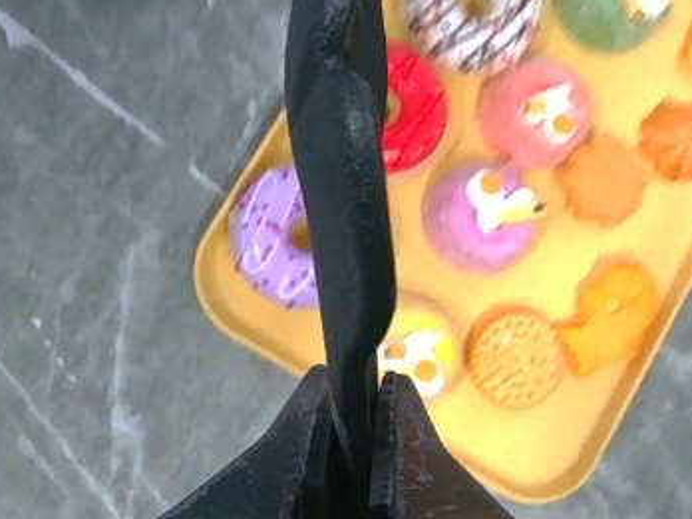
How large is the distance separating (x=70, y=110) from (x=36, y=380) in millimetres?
127

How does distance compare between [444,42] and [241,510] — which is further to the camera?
[444,42]

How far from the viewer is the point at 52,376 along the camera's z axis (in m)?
0.404

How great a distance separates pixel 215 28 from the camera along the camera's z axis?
1.396ft

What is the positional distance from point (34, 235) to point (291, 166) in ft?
0.408

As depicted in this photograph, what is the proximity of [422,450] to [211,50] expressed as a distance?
1.157 feet

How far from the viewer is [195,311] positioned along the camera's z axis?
1.357 ft

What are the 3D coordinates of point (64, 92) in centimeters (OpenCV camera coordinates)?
(-13.2, -7.8, 41.5)

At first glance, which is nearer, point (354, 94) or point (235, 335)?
point (354, 94)

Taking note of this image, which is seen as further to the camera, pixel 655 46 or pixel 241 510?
pixel 655 46

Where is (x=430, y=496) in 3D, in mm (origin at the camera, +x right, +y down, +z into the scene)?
(9, 25, 88)

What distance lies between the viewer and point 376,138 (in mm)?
96

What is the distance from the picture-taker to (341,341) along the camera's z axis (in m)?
0.103

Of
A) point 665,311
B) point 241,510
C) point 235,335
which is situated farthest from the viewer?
point 665,311

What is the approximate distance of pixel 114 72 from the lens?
1.372ft

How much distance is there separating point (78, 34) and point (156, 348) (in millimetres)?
153

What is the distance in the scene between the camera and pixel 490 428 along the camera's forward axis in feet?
1.386

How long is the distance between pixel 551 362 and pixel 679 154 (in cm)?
12.9

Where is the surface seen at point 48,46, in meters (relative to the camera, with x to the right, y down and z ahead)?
(-0.139, -0.100, 0.415)

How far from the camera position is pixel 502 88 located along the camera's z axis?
0.416 m

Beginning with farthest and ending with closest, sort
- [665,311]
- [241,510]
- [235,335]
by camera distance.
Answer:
[665,311], [235,335], [241,510]

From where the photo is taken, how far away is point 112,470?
0.403 metres

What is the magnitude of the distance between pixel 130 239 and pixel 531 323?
0.647 feet
